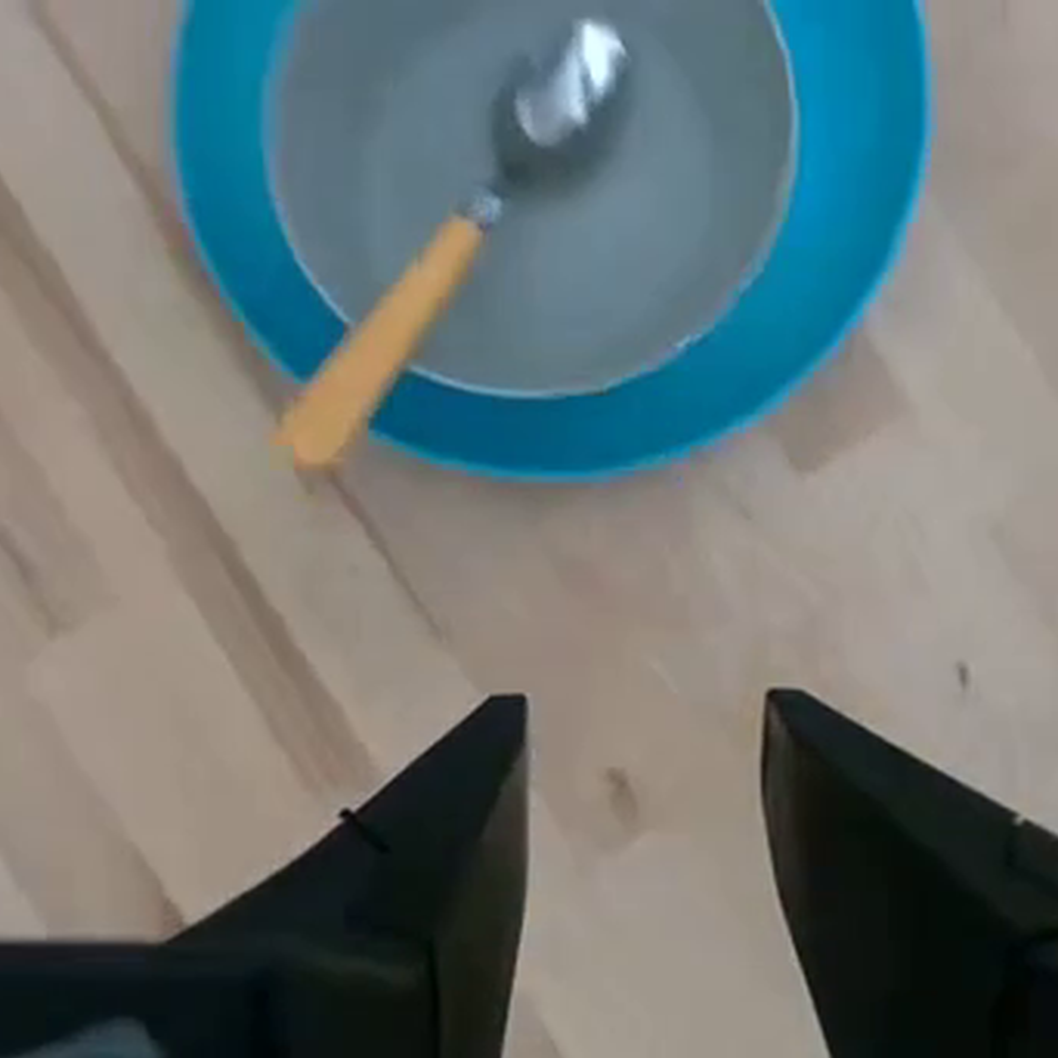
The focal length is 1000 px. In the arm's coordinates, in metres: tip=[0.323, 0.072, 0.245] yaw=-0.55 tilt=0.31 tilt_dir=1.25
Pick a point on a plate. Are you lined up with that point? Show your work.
Plate: pixel (598, 434)
Where the gripper would land: (627, 571)
Error right in the image: about -0.010 m
Error up in the image: about 0.048 m
Image right, in the arm's axes = (cos(yaw), sin(yaw)) = (cos(-0.55), sin(-0.55)) = (0.853, -0.523)
Image up, in the arm's axes = (-sin(yaw), cos(yaw)) = (0.523, 0.853)
Move = error right * image right + error up * image up = -0.010 * (0.853, -0.523) + 0.048 * (0.523, 0.853) = (0.017, 0.046) m
Target = tip + move = (0.323, 0.072) + (0.017, 0.046) = (0.340, 0.118) m
Distance to move = sqrt(0.017^2 + 0.046^2) = 0.049 m
Lined up (within 0.02 m)? 0.049 >= 0.02, so no
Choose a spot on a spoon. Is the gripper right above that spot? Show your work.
Spoon: pixel (558, 97)
Where the gripper would land: (627, 571)
Error right in the image: about -0.026 m
Error up in the image: about 0.166 m
Image right, in the arm's axes = (cos(yaw), sin(yaw)) = (cos(-0.55), sin(-0.55)) = (0.853, -0.523)
Image up, in the arm's axes = (-sin(yaw), cos(yaw)) = (0.523, 0.853)
Move = error right * image right + error up * image up = -0.026 * (0.853, -0.523) + 0.166 * (0.523, 0.853) = (0.065, 0.155) m
Target = tip + move = (0.323, 0.072) + (0.065, 0.155) = (0.388, 0.227) m
Distance to move = sqrt(0.065^2 + 0.155^2) = 0.168 m
Lined up (within 0.02 m)? 0.168 >= 0.02, so no
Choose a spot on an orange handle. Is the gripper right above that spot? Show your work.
Orange handle: pixel (326, 419)
Where the gripper would land: (627, 571)
Error right in the image: about -0.086 m
Error up in the image: about 0.048 m
Image right, in the arm's axes = (cos(yaw), sin(yaw)) = (cos(-0.55), sin(-0.55)) = (0.853, -0.523)
Image up, in the arm's axes = (-sin(yaw), cos(yaw)) = (0.523, 0.853)
Move = error right * image right + error up * image up = -0.086 * (0.853, -0.523) + 0.048 * (0.523, 0.853) = (-0.048, 0.086) m
Target = tip + move = (0.323, 0.072) + (-0.048, 0.086) = (0.275, 0.158) m
Distance to move = sqrt((-0.048)^2 + 0.086^2) = 0.098 m
Lined up (within 0.02 m)? 0.098 >= 0.02, so no
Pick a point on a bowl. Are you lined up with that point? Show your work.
Bowl: pixel (626, 245)
Where the gripper would land: (627, 571)
Error right in the image: about -0.001 m
Error up in the image: about 0.114 m
Image right, in the arm's axes = (cos(yaw), sin(yaw)) = (cos(-0.55), sin(-0.55)) = (0.853, -0.523)
Image up, in the arm's axes = (-sin(yaw), cos(yaw)) = (0.523, 0.853)
Move = error right * image right + error up * image up = -0.001 * (0.853, -0.523) + 0.114 * (0.523, 0.853) = (0.059, 0.098) m
Target = tip + move = (0.323, 0.072) + (0.059, 0.098) = (0.382, 0.170) m
Distance to move = sqrt(0.059^2 + 0.098^2) = 0.114 m
Lined up (within 0.02 m)? 0.114 >= 0.02, so no
